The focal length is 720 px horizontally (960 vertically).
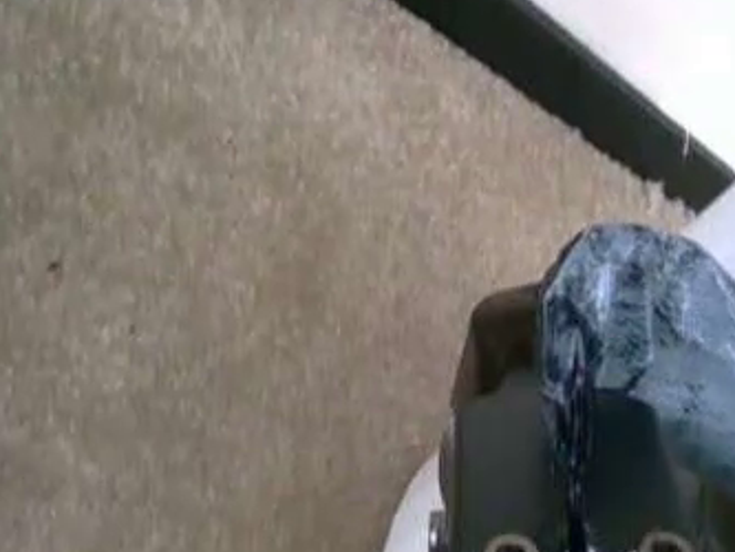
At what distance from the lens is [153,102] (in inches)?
14.89

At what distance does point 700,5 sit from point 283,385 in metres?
0.358

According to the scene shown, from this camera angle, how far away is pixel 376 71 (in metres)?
0.472

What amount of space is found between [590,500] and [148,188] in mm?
301

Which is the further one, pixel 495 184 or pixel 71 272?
pixel 495 184

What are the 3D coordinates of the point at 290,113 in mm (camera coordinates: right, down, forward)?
(-41, -67, 423)

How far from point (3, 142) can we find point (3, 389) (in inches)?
3.29

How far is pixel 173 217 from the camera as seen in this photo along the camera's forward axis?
0.363 meters

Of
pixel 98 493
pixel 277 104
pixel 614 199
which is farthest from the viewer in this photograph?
pixel 614 199

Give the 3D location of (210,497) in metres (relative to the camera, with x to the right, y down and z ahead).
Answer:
(-0.068, 0.074, 0.325)

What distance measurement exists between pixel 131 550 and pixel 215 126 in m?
0.170

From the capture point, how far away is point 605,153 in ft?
1.929

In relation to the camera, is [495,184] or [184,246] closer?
[184,246]

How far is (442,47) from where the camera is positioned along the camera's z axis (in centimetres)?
51.4

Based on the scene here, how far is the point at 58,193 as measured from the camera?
13.32 inches

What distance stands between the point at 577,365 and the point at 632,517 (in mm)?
23

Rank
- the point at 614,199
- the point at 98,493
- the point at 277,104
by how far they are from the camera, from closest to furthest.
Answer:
the point at 98,493
the point at 277,104
the point at 614,199

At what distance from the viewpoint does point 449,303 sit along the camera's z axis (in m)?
0.444

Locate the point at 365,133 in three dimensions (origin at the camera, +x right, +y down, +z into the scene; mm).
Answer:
(1, -64, 451)

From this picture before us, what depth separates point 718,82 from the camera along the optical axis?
21.35 inches

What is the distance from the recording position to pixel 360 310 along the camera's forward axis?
40.6cm

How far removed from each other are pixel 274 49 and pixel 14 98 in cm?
13.9

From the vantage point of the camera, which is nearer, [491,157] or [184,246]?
[184,246]
